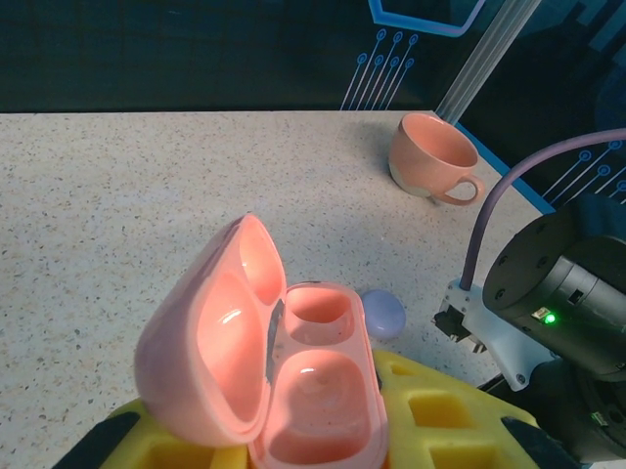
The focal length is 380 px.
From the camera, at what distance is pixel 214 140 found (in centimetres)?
47.2

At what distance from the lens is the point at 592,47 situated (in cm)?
59.1

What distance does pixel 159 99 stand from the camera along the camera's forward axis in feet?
1.531

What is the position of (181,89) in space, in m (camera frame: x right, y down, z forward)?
(-0.164, -0.180, 0.472)

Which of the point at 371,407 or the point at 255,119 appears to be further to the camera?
the point at 255,119

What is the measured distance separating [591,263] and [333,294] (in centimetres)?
12.1

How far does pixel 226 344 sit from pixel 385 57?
63.6 centimetres

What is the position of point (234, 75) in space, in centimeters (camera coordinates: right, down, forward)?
(-10.3, -20.7, 49.7)

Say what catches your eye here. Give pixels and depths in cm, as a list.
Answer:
- pink charging case [323, 391]: 7.2 cm

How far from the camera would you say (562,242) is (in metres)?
0.160

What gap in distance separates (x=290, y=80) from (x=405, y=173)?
214 mm

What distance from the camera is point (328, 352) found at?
0.244 feet

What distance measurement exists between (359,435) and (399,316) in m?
0.310

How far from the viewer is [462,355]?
376mm

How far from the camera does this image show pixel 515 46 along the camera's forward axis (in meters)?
0.678

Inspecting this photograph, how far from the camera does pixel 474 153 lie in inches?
20.19

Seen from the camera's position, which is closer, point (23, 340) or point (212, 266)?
point (212, 266)

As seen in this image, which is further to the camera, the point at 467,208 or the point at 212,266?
the point at 467,208
